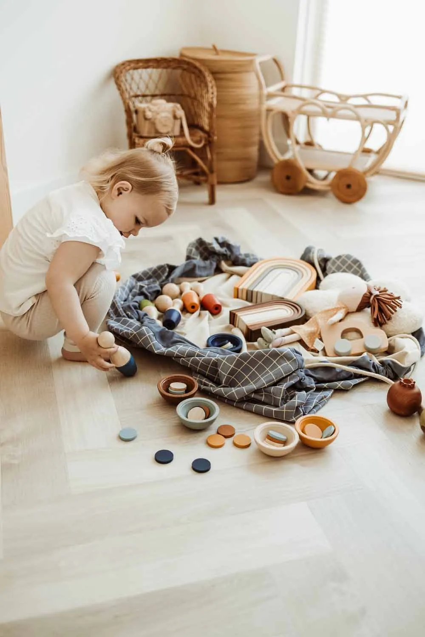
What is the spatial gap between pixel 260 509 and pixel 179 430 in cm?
31

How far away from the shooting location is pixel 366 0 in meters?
3.08

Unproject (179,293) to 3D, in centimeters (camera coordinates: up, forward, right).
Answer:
(8, 208, -11)

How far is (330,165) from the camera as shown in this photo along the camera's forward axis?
3.05 m

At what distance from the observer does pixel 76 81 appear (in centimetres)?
276

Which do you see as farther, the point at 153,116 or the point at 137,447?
the point at 153,116

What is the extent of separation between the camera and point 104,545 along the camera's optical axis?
1.19 m

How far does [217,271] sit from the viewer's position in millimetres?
2268

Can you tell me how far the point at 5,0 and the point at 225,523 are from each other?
213cm

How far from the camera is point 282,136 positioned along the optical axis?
343cm

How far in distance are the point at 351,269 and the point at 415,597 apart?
1236mm

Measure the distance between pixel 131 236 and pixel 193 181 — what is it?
0.86 meters

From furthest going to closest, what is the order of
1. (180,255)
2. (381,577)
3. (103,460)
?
(180,255)
(103,460)
(381,577)

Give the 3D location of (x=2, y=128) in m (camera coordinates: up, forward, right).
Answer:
(0.63, 2.11, -0.70)

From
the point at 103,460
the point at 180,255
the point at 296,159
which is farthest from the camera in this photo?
the point at 296,159

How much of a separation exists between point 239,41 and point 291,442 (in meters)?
2.53

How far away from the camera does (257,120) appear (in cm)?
323

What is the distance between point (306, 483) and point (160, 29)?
2.54 m

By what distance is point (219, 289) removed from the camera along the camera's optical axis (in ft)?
7.00

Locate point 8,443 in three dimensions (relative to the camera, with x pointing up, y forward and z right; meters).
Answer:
(-0.28, 1.44, -0.46)

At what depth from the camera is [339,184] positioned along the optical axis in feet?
9.84

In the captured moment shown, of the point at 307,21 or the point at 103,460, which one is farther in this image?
the point at 307,21

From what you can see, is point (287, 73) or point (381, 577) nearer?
point (381, 577)
